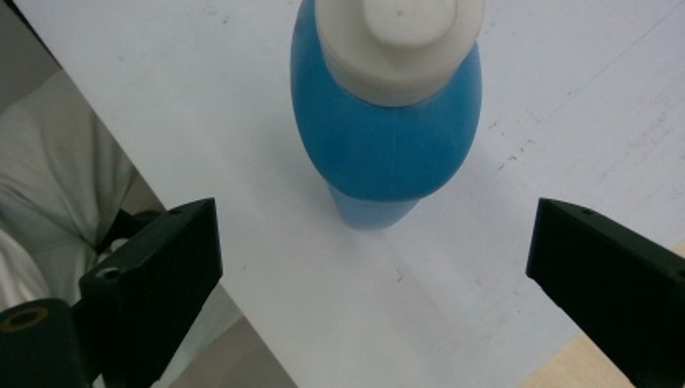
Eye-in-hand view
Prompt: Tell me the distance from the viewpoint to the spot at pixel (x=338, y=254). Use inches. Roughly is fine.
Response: From the viewpoint of this photo, the spot at pixel (x=338, y=254) is 10 in away.

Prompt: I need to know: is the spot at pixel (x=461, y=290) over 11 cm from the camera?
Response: yep

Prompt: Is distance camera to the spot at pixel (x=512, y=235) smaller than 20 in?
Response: yep

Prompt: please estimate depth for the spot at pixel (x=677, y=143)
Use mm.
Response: Measured from the camera, the spot at pixel (x=677, y=143) is 250 mm away.

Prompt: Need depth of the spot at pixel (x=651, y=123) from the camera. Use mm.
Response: The z-distance from the camera to the spot at pixel (x=651, y=123) is 252 mm.

